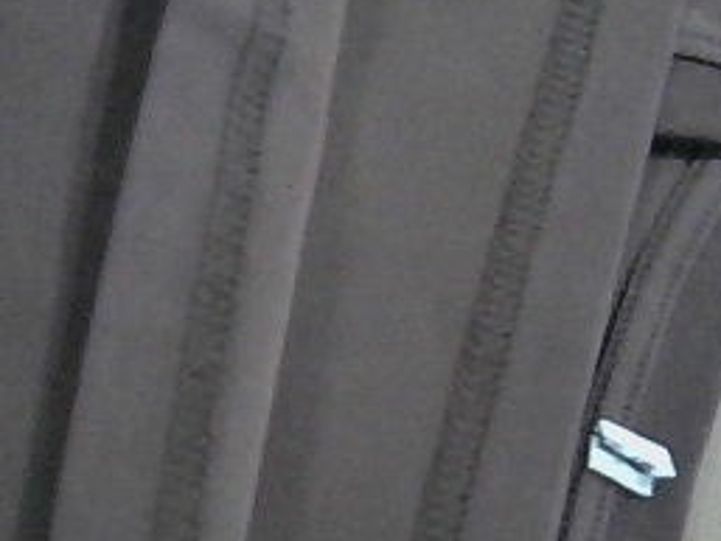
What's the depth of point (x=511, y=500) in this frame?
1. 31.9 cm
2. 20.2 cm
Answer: 2.
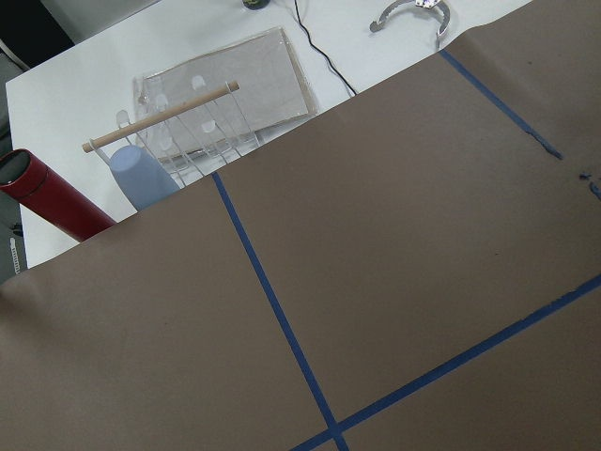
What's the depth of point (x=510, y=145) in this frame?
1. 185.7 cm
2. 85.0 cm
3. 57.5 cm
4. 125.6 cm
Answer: 3.
